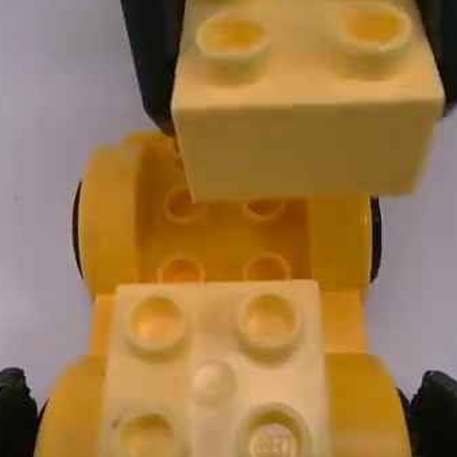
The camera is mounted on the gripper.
Shift needed to aim at the pale yellow studded brick at (213, 382), excluding any forward motion? A rough figure will do. left by 0cm and up by 2cm
Estimate the distance from the camera to the pale yellow studded brick at (213, 382). A rough figure will do. 7cm
